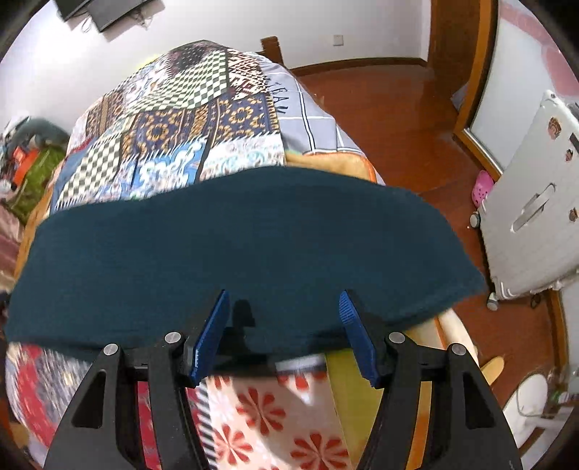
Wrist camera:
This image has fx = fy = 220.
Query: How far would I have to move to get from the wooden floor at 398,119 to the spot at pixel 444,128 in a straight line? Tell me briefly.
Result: Roughly 28.1cm.
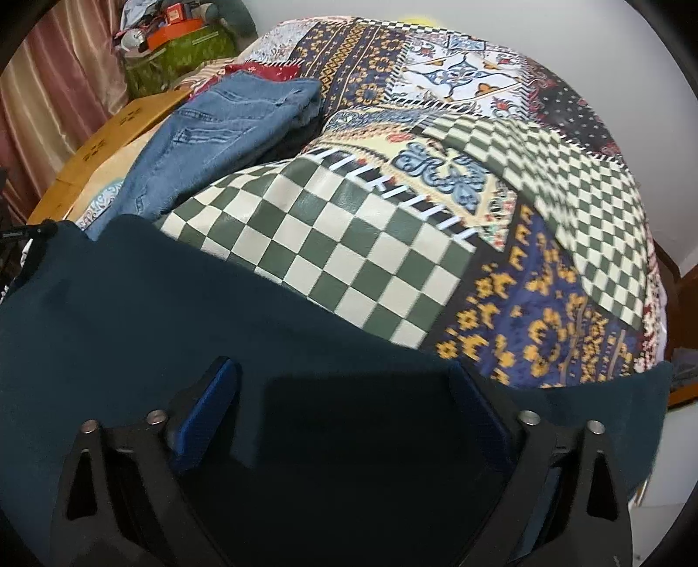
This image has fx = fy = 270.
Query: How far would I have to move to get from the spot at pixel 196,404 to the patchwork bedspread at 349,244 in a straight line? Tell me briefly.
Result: Roughly 9.2cm.
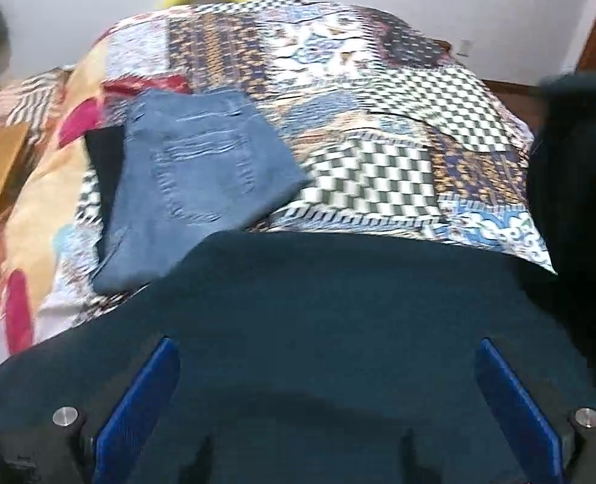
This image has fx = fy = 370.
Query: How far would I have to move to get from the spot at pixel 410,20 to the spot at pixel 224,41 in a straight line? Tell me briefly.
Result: Roughly 121.4cm.
